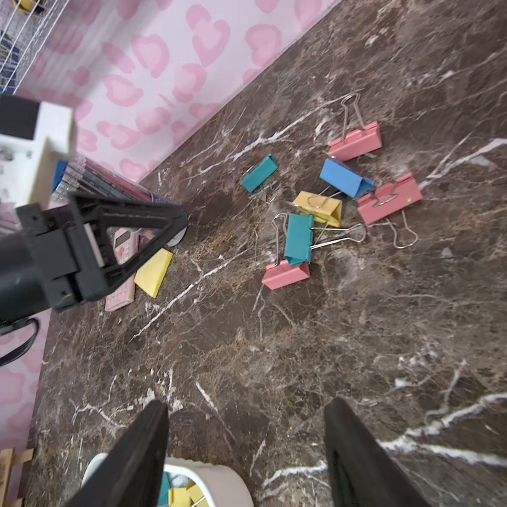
How far above or below the gripper's pointing line does the pink binder clip near [355, 143] sit in the in-hand camera (centimetres)? Return JSON. Use signs: + is down.

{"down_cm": -5.2}

If the end effector travels 17 cm straight along where it's pointed, does it stop short of the pink binder clip near [355, 143]? Return JSON.

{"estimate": true}

